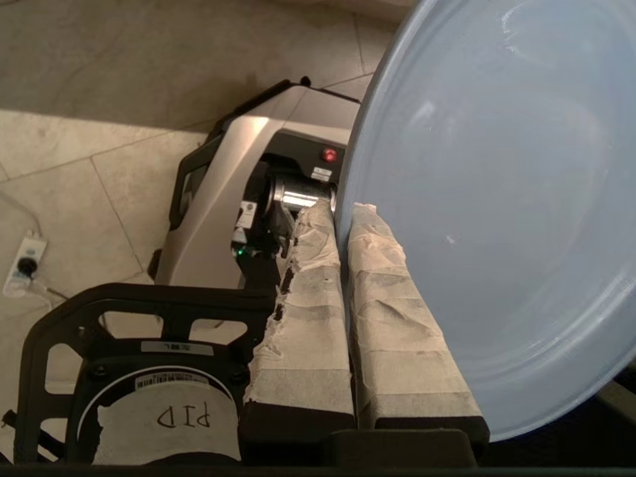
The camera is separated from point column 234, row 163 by 33.5 inches.
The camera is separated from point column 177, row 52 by 38.3 inches.
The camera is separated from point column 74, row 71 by 36.3 inches.
